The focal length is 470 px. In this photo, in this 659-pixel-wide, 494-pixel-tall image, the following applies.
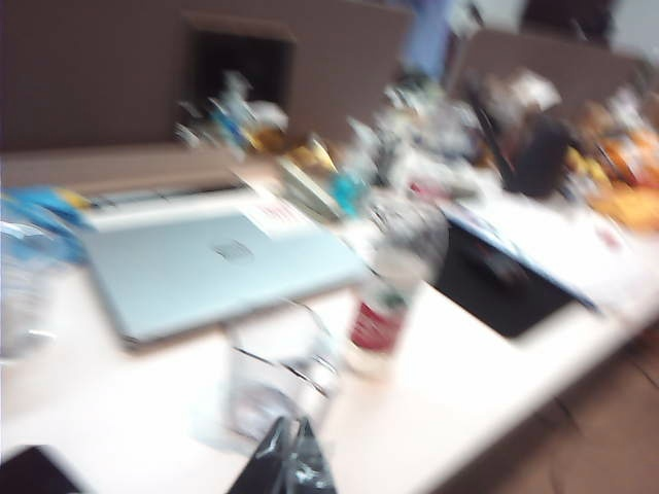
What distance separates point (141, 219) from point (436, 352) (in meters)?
0.43

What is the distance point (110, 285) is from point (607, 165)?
1211 millimetres

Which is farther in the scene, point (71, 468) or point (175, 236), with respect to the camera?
point (175, 236)

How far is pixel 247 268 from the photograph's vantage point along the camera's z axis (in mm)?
588

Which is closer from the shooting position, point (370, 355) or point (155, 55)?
point (370, 355)

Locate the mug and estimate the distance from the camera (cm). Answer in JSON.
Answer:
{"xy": [272, 381], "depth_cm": 35.5}

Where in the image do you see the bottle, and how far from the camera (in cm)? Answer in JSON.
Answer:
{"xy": [390, 289], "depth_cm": 43.4}

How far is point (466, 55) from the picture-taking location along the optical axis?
990mm

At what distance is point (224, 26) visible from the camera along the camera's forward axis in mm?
767

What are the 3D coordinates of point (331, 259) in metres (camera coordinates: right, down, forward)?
(-0.010, 0.016, 0.642)

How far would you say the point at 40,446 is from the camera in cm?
35.3

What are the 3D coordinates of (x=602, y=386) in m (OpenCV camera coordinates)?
(1.039, 0.543, 1.845)

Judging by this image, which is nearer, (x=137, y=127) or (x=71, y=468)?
(x=71, y=468)

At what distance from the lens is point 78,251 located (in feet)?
1.84

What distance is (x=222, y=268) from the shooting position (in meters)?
0.58

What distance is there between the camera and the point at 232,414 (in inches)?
15.96

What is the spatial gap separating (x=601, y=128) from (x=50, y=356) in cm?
138.3

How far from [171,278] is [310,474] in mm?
502

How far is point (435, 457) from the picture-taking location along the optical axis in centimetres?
42.1
